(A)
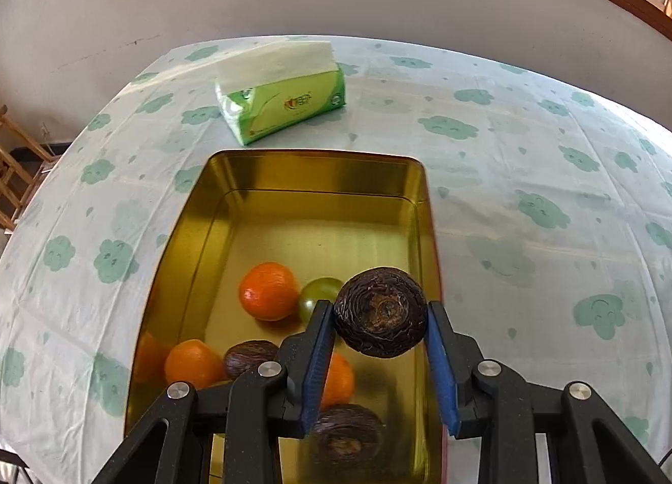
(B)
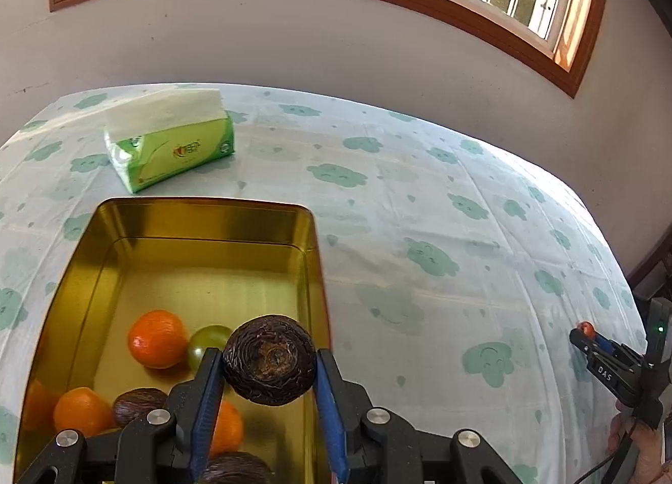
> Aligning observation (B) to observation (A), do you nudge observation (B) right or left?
right
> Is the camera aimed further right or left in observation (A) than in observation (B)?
left
